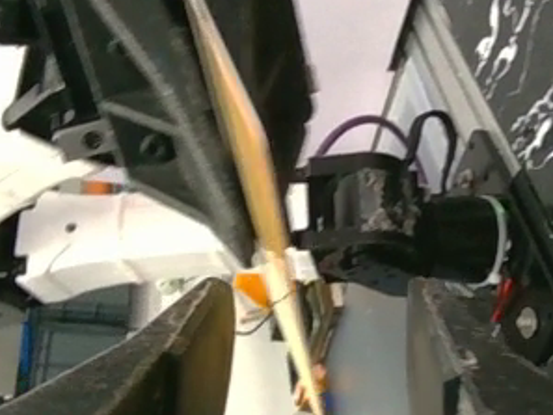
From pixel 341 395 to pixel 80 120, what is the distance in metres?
0.728

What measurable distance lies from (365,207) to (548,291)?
0.126 m

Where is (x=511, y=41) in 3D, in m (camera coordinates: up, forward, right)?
(0.124, 0.588, 0.177)

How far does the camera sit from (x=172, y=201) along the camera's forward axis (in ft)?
0.702

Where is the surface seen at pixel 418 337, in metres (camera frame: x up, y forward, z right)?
(-0.019, 0.116, 0.021)

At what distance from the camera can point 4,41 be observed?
1.021 feet

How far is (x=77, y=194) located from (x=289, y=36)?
0.338m

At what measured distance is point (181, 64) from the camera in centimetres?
18.8

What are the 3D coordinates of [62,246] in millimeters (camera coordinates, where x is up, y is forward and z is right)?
(-25, 533, -135)

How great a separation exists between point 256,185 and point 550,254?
0.377 m

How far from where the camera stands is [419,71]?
2.537 ft

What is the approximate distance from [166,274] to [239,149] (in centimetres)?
36.5

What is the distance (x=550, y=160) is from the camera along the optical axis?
51.5 centimetres

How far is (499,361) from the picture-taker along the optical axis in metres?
0.095

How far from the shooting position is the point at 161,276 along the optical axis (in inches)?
21.10

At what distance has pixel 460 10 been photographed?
685mm

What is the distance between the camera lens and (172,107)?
186 mm

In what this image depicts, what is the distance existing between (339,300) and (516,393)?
0.888 m

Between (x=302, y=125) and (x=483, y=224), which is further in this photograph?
(x=483, y=224)
